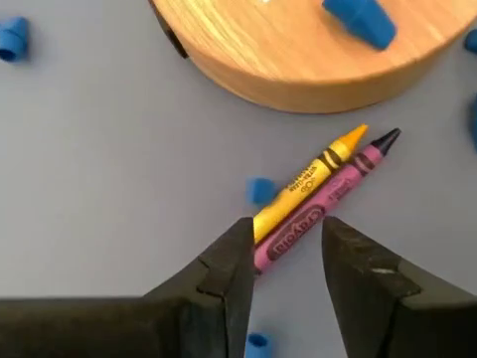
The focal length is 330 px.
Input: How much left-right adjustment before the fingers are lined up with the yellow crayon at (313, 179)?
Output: right: 1.1 cm
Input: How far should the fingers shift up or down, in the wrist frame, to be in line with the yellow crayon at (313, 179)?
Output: up: 0.9 cm
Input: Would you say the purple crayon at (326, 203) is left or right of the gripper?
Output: right
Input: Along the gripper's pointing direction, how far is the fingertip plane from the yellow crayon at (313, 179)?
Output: 2.6 cm
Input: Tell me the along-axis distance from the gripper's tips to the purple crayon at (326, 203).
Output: 2.3 cm
